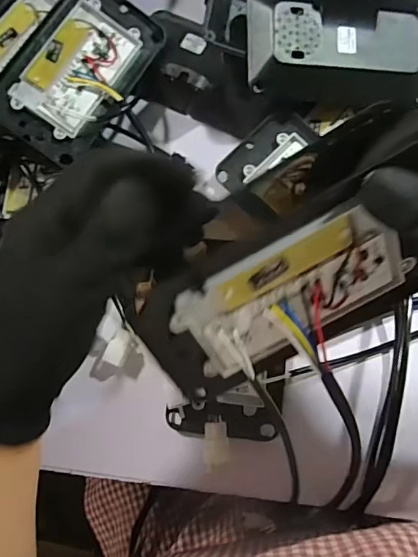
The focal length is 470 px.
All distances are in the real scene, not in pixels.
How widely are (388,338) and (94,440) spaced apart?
0.246 metres

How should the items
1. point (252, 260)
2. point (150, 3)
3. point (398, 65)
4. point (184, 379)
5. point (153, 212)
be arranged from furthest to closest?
1. point (150, 3)
2. point (398, 65)
3. point (184, 379)
4. point (252, 260)
5. point (153, 212)

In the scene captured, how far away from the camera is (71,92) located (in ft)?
1.324

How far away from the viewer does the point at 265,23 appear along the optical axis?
1.301 ft

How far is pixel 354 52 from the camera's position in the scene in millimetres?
405

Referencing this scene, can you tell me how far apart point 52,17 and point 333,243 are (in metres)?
0.341

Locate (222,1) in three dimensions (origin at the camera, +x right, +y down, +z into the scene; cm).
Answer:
(1.0, -22.8, 41.9)

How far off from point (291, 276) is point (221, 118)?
24.9 cm

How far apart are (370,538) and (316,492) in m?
0.070

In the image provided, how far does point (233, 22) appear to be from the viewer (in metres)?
0.419

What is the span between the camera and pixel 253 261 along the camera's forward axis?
219 mm

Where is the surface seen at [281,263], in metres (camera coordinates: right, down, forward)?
(0.034, -0.006, 0.223)

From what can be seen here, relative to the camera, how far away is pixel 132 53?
427 mm

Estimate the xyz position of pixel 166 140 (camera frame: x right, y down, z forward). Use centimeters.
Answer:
(-3.8, -12.1, 43.3)

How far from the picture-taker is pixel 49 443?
34.9 centimetres

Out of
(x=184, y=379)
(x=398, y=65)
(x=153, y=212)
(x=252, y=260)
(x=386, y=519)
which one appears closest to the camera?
(x=153, y=212)

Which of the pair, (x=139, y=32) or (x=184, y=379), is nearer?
(x=184, y=379)

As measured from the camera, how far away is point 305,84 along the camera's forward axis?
423mm

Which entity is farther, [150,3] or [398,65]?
[150,3]

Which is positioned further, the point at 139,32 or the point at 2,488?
the point at 139,32

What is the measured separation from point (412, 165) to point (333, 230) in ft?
0.136

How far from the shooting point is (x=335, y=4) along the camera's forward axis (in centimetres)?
39.9

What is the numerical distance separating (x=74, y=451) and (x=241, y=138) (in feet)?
0.978
